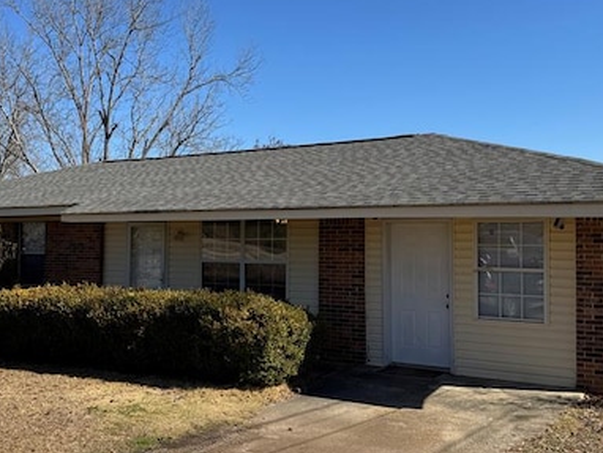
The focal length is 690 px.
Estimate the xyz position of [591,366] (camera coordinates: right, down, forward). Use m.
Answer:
(3.77, 1.83, 9.23)

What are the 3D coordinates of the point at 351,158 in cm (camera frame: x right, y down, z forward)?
(99, -137, 1396)

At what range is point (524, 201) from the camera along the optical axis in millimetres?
8848

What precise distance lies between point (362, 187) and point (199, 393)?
440 cm

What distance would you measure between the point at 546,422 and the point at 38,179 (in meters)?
14.9

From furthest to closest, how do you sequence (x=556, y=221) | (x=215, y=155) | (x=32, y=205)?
1. (x=215, y=155)
2. (x=32, y=205)
3. (x=556, y=221)

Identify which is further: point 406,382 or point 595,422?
point 406,382

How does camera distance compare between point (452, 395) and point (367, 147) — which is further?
point (367, 147)

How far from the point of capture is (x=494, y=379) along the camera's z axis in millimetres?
9898

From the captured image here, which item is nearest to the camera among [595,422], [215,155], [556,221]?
[595,422]

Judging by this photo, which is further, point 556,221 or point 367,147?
point 367,147

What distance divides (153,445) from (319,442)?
63.4 inches

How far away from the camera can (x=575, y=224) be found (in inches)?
369

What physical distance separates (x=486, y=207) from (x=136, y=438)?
522 centimetres

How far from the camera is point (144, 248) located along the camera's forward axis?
44.6ft

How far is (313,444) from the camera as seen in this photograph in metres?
6.74

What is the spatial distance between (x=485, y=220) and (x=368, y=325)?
2.43 metres

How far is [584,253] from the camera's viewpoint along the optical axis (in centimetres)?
930

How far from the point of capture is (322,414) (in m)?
7.96

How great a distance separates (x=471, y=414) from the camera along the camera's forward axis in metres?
8.00

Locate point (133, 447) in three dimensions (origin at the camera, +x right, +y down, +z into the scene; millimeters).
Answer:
(-1596, 2094, 6465)

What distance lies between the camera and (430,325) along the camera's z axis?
34.6 feet

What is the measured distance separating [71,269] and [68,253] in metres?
0.36
